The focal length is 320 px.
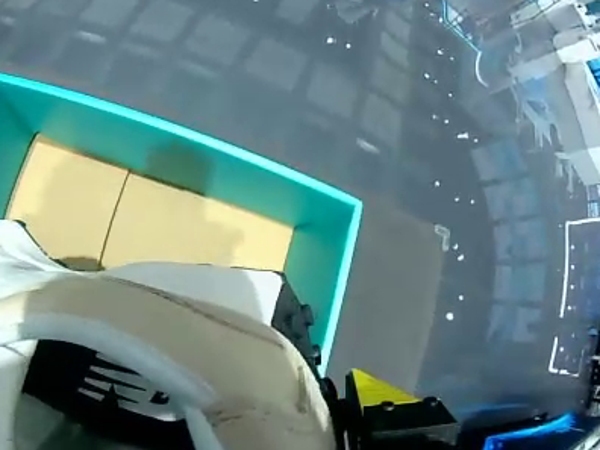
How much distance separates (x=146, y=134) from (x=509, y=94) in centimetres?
98.2

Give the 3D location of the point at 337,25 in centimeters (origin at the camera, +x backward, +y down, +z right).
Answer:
(-49.7, -36.3, 5.9)

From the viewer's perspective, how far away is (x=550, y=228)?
2.564ft

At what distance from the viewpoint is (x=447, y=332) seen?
51.4cm

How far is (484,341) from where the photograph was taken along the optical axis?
0.563 meters

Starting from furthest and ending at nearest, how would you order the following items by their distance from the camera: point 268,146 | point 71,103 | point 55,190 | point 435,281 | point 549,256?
point 549,256, point 435,281, point 268,146, point 55,190, point 71,103

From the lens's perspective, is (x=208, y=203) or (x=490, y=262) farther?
(x=490, y=262)

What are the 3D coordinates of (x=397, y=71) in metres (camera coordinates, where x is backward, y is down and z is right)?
(-0.544, -0.296, 0.179)

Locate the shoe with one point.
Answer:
(241, 408)

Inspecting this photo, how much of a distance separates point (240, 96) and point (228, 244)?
20.0cm

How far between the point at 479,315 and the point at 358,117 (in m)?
0.453

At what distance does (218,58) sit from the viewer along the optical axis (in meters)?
0.399

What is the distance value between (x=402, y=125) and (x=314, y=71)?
7.04 inches

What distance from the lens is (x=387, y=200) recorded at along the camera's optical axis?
0.485m

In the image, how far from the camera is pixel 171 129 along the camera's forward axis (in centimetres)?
22.5

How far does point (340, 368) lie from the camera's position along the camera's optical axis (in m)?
0.411

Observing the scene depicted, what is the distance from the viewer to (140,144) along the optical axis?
258mm

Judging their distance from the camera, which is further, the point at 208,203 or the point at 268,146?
the point at 268,146
